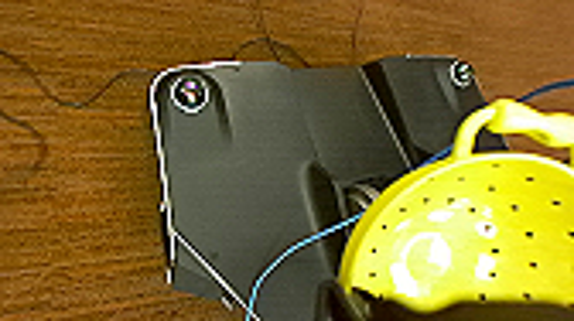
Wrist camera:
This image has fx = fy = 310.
estimated depth of the surface at (244, 192):
427 millimetres
the surface at (363, 76) → the surface at (295, 87) length:
153 millimetres
depth at the surface at (295, 87):
568 millimetres
